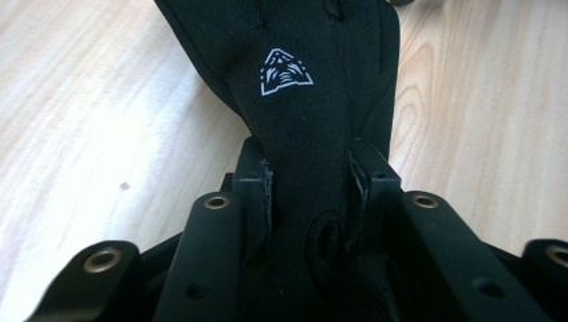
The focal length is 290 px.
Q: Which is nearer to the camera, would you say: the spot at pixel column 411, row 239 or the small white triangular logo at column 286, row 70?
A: spot at pixel column 411, row 239
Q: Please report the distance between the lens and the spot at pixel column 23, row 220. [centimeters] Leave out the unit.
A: 12.7
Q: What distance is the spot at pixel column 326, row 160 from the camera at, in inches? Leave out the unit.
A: 3.5
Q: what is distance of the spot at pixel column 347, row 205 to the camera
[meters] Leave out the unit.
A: 0.089
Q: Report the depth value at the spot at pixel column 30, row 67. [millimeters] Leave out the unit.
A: 150
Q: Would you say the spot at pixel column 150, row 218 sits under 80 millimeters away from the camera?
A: No
